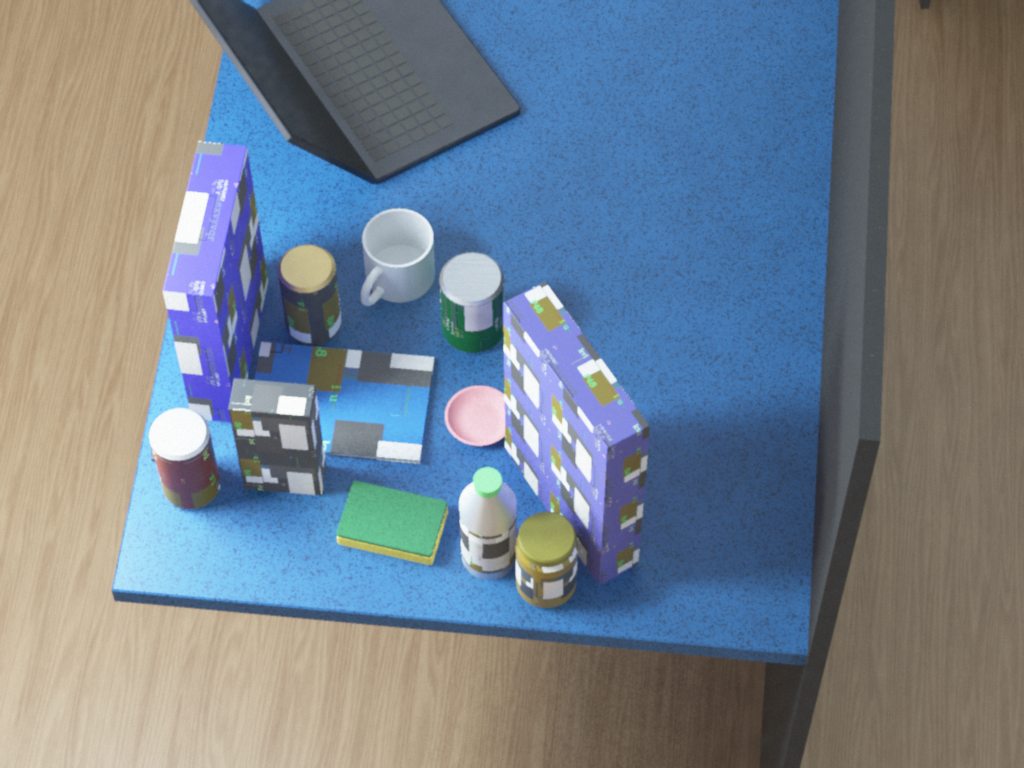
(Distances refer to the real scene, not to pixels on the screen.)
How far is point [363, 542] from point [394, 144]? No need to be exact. about 2 ft
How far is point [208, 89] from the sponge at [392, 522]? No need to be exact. about 5 ft
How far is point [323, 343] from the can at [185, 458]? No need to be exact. about 1 ft
